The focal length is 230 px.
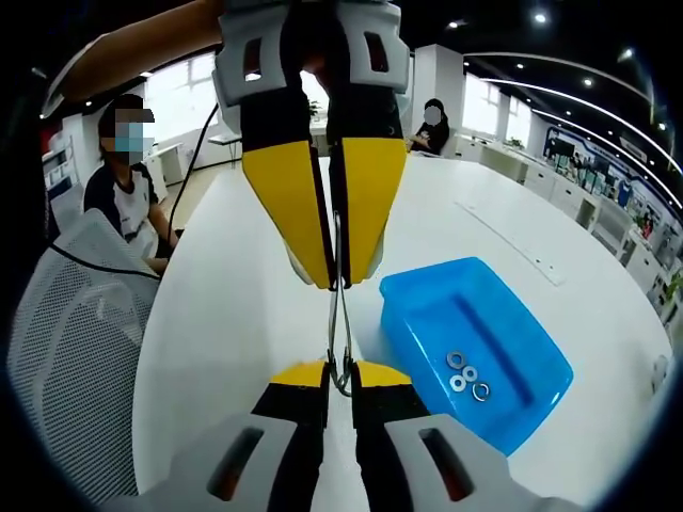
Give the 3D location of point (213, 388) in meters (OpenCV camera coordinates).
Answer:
(-0.109, 0.108, 0.146)

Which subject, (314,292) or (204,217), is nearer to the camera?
(314,292)

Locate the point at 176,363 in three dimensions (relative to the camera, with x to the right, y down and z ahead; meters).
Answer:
(-0.160, 0.098, 0.157)

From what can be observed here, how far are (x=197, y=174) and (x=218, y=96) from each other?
15.238ft

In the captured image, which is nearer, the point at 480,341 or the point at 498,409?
the point at 498,409

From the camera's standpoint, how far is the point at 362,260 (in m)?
0.070

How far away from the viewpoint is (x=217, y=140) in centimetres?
67.5

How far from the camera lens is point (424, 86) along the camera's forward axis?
3.024 m

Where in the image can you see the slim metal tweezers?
[338,321]

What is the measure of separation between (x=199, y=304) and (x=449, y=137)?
8.177 ft

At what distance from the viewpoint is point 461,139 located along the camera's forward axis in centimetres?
277.2

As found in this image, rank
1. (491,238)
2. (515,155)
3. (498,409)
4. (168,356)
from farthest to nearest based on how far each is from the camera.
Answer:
1. (515,155)
2. (491,238)
3. (168,356)
4. (498,409)

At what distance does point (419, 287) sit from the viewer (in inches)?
7.89

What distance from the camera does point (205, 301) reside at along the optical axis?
223 millimetres

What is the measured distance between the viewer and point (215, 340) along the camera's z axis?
18.4 cm

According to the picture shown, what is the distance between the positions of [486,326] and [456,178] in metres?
0.579

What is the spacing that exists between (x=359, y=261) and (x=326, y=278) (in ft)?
0.038

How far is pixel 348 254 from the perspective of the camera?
0.069 m
